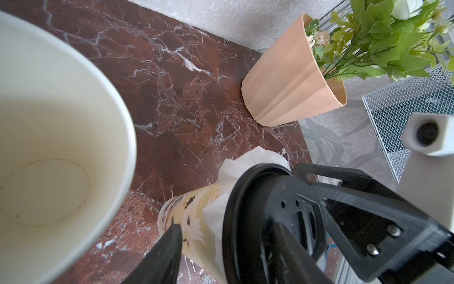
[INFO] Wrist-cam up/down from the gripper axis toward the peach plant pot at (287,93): Up.
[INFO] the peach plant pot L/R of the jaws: Right.
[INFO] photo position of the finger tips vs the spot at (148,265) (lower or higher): Higher.
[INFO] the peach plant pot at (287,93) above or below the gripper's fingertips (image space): Above.
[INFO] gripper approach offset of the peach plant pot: 265 mm.
